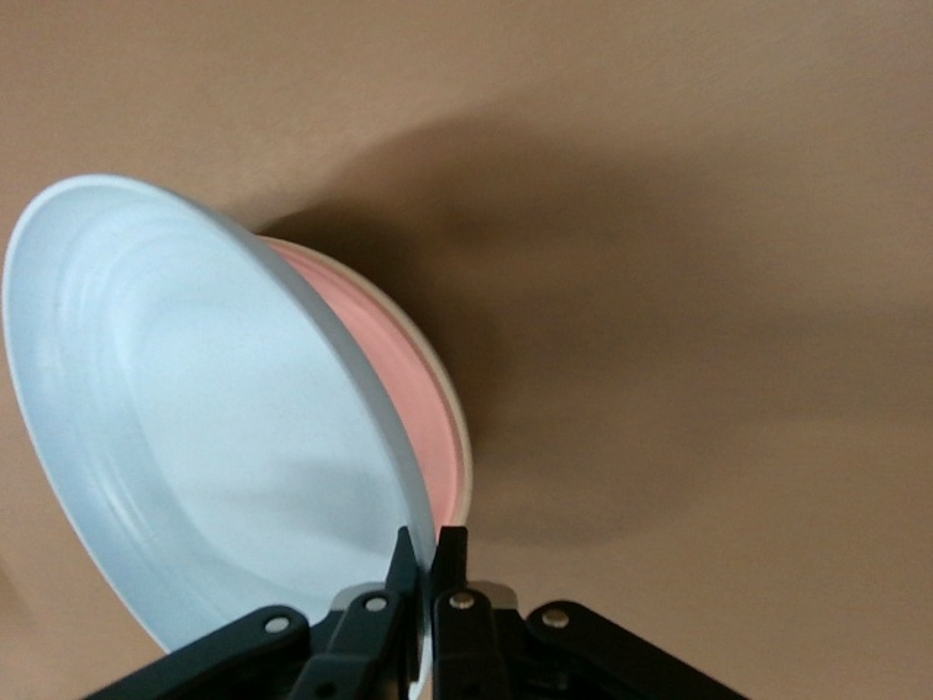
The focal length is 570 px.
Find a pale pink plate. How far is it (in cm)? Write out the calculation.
Position in the image: (408, 381)
Opposite edges: (326, 256), (470, 500)
Apparent span = sqrt((470 - 326)^2 + (500 - 256)^2) = 283 px
True span: about 11.7 cm
Depth = focal length * true span / apparent span = 570 * 11.7 / 283 = 23.6 cm
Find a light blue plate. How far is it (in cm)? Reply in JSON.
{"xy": [191, 425], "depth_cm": 21.6}
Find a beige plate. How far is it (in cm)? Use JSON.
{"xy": [455, 425], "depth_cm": 23.2}
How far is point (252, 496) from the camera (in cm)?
21.5
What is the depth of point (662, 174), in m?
0.202
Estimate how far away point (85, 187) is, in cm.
17.0
